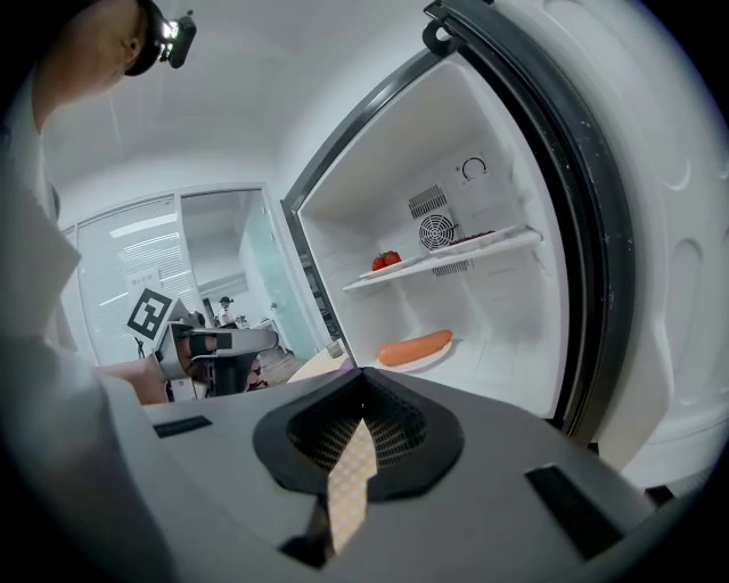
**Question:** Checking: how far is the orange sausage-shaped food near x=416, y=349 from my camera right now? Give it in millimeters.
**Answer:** ~347 millimeters.

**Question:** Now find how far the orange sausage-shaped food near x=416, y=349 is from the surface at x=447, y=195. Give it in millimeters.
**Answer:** ~321 millimeters.

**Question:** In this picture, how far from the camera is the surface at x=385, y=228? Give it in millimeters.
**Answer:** ~422 millimeters.

